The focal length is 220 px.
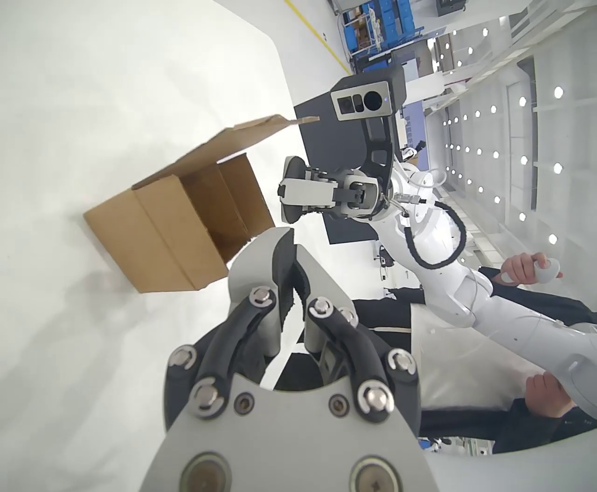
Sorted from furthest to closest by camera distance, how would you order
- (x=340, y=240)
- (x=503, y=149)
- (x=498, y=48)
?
(x=503, y=149)
(x=498, y=48)
(x=340, y=240)

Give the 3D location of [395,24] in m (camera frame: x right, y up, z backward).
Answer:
(2.457, 5.295, -4.838)

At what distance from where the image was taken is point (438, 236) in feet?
1.128

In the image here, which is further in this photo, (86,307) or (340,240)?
(340,240)

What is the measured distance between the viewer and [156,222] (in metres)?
0.142

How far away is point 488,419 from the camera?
1.662ft

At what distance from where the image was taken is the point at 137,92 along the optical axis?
0.711 feet

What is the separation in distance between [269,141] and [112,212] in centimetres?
34.5

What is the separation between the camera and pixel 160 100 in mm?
239

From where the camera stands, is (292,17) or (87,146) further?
(292,17)

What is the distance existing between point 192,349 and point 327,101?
3.858ft

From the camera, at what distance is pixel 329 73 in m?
3.546

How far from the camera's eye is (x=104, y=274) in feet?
0.588

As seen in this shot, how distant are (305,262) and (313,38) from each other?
417.2 centimetres

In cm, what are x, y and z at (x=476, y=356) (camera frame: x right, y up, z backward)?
(48.5, -28.1, -55.3)

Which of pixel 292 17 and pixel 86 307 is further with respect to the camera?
pixel 292 17

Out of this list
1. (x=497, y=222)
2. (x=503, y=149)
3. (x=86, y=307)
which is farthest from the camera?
(x=497, y=222)

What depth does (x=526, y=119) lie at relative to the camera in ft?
14.329

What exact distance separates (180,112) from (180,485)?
0.325m

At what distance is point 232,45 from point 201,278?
16.41 inches

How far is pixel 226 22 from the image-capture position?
34.5 cm

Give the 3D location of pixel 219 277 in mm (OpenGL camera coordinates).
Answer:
(-48, -19, -149)

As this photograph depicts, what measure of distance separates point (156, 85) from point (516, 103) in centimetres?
738.8
